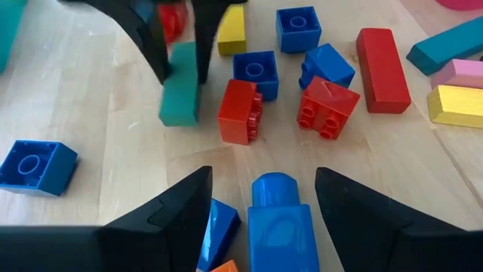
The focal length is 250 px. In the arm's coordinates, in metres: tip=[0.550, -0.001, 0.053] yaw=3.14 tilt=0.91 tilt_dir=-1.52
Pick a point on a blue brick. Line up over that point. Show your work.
Blue brick: at (275, 222)
Going straight down, the gripper lands at: (266, 197)
Error right in the image ≈ 0.004 m
Error up in the image ≈ -0.013 m
Image right, in the arm's axes = (cos(yaw), sin(yaw)) = (cos(3.14), sin(3.14)) = (-1.000, 0.002)
Image up, in the arm's axes = (-sin(yaw), cos(yaw)) = (-0.002, -1.000)
Move = error right × image right + error up × image up = 0.004 × (-1.000, 0.002) + (-0.013) × (-0.002, -1.000) = (-0.004, 0.013) m
Goal = tip + move = (0.550, -0.001) + (-0.004, 0.013) = (0.546, 0.012) m
Distance to move = √((-0.004)² + 0.013²) = 0.014 m
Lined up before moving (within 0.02 m)? 0.014 < 0.02, so yes
